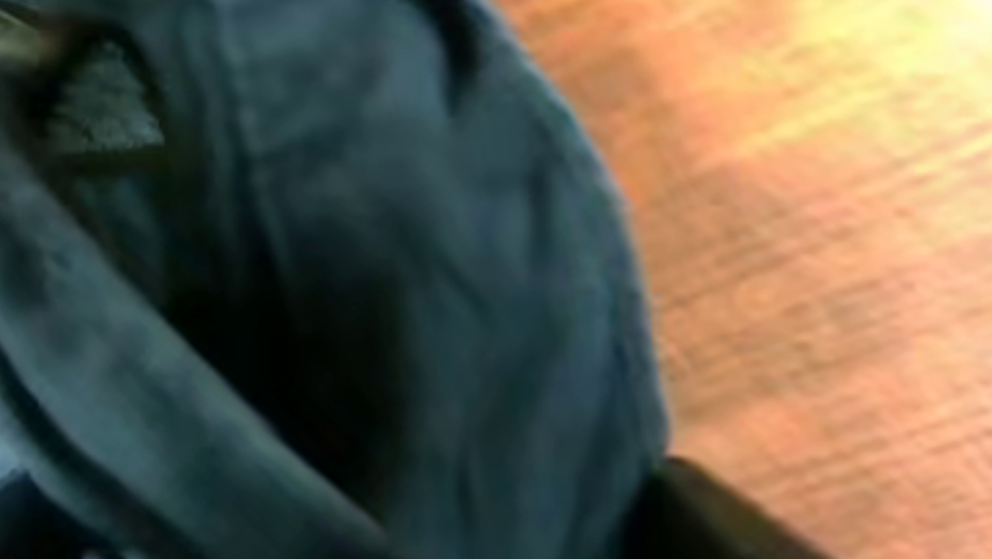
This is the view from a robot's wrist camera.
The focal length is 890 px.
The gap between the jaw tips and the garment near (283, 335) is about 2.0 centimetres.
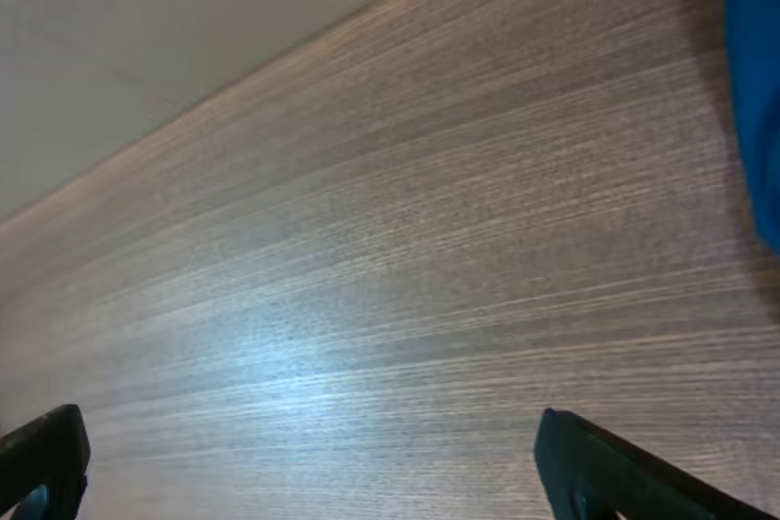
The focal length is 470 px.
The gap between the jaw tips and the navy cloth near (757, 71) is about 22.8 centimetres.
